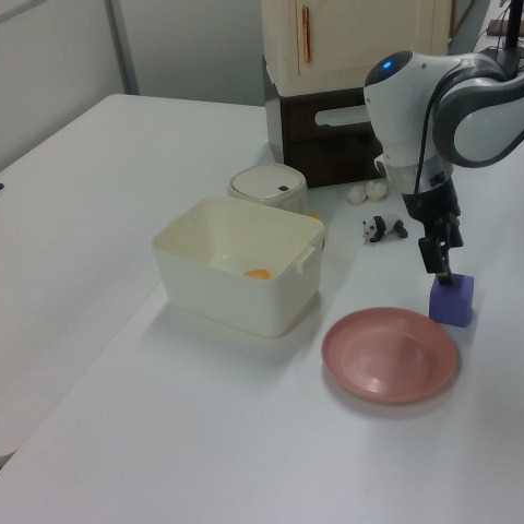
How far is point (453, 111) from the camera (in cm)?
77.6
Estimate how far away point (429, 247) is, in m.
0.951
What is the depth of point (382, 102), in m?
0.854
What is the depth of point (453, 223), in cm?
103.1
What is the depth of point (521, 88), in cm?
75.3
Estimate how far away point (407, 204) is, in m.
0.966
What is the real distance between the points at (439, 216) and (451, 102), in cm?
21.3
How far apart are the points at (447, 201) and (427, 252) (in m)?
0.078
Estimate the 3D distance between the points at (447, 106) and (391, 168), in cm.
15.9
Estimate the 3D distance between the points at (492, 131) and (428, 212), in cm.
20.2
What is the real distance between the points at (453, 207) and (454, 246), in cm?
13.6
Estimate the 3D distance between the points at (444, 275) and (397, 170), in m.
0.184
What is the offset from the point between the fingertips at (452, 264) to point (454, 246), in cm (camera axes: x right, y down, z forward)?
1.1, -3.0, 3.0
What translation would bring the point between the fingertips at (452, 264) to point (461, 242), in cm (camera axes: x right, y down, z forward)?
1.9, -3.5, 2.1
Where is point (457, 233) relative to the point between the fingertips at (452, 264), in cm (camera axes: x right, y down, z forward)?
1.1, -5.0, 1.0
